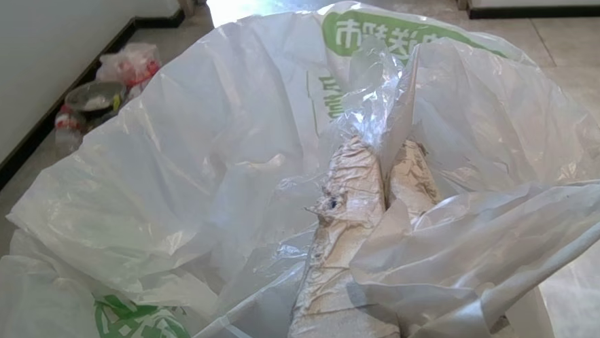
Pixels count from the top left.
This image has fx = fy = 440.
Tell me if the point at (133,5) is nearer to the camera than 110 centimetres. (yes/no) No.
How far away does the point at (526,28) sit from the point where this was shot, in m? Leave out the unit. 1.59
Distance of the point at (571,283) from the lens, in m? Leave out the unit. 0.82
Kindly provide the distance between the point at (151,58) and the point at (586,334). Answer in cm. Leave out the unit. 145
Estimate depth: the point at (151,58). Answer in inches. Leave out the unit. 60
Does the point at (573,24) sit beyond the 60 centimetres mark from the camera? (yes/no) Yes.
